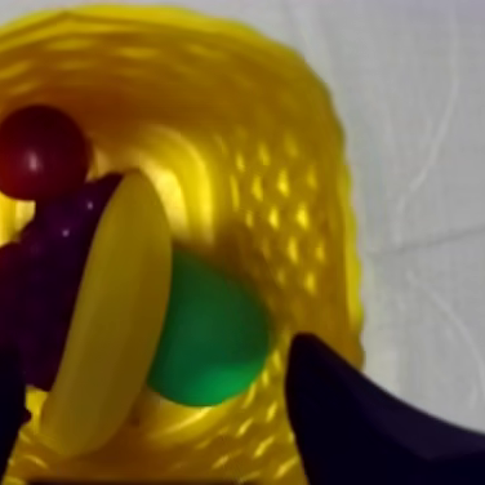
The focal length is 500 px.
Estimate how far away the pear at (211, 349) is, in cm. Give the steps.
Physical span: about 6.3 cm
Opposite edges: (200, 407), (227, 274)
Span in the image = sqrt((227 - 200)^2 + (407 - 274)^2) = 136 px
Distance from the camera = focal length * physical span / span in the image = 500 * 6.3 / 136 = 23.2 cm
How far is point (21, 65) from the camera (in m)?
0.175
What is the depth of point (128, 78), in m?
0.205
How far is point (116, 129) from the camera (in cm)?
24.9
